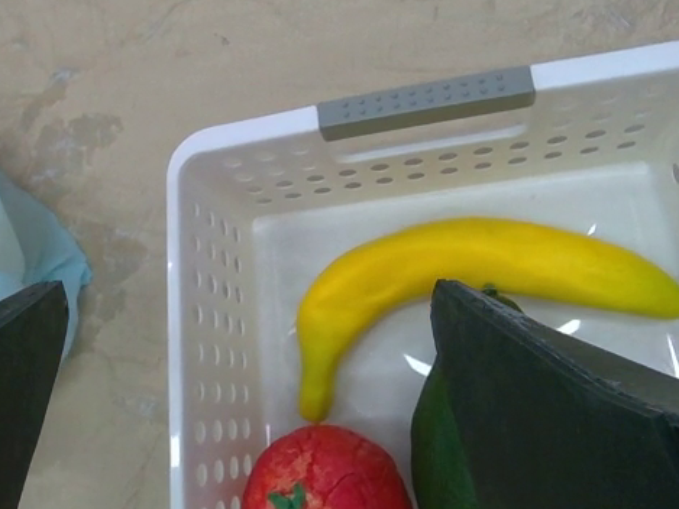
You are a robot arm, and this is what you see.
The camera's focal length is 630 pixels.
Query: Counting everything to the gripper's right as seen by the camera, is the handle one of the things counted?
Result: yes
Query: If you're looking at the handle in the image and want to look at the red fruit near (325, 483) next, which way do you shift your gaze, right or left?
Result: left
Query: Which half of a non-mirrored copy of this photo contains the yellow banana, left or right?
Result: right
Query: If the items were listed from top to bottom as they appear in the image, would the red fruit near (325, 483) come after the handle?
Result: yes
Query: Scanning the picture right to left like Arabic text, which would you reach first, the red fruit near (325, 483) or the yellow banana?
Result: the yellow banana
